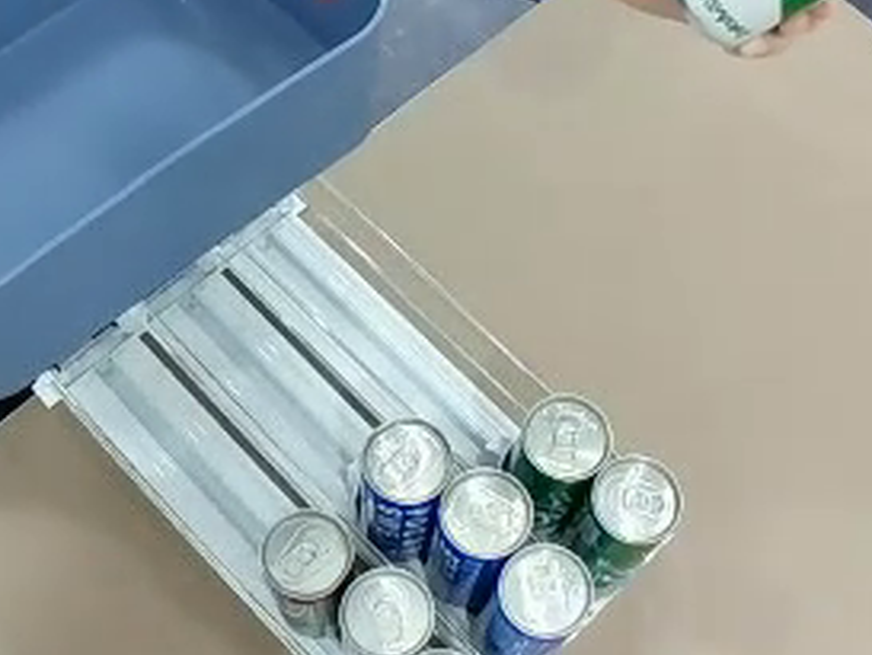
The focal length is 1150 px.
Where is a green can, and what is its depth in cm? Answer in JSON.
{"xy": [627, 525], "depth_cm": 61.3}
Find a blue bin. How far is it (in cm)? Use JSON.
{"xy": [129, 62], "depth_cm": 63.0}
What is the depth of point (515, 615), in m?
0.592
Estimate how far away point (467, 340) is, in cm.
81.5
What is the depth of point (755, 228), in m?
0.856
